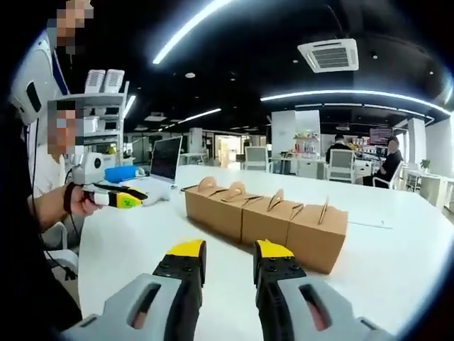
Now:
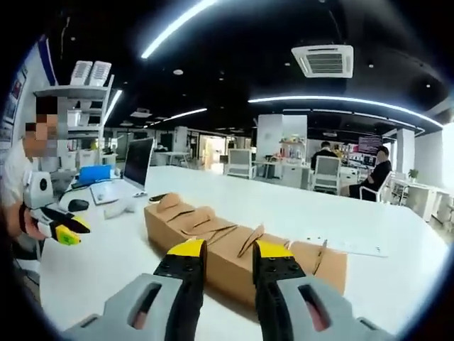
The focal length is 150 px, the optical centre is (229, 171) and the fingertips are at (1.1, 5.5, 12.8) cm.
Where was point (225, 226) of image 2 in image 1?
[254, 196]
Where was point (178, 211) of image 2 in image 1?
[214, 190]
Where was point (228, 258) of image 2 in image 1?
[260, 212]
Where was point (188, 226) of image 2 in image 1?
[226, 197]
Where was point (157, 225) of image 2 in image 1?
[199, 201]
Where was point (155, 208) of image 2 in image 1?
[195, 189]
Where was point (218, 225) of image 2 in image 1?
[249, 196]
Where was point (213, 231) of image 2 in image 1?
[246, 199]
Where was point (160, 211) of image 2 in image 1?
[200, 190]
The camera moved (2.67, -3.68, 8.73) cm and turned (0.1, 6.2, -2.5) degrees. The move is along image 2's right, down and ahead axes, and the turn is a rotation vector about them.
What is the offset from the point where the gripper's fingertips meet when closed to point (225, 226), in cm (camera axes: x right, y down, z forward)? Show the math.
Same point in image 1: (254, 196)
Lens distortion: too large to triangulate
Depth by eye ≈ 24.5 cm
Right of the camera ≈ -0.7 cm
Down from the camera ≈ 9.5 cm
From the fingertips = (right, down, depth) - fingertips = (-0.7, 9.5, 24.5) - (1.1, 5.5, 12.8) = (-1.8, 4.0, 11.7) cm
Between the fingers? no
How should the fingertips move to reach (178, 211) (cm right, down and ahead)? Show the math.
Same point in image 1: (214, 190)
Lens distortion: too large to triangulate
Depth by eye ≈ 29.4 cm
Right of the camera ≈ -10.6 cm
Down from the camera ≈ 8.3 cm
From the fingertips = (right, down, depth) - fingertips = (-10.6, 8.3, 29.4) - (1.1, 5.5, 12.8) = (-11.7, 2.8, 16.6) cm
Between the fingers? no
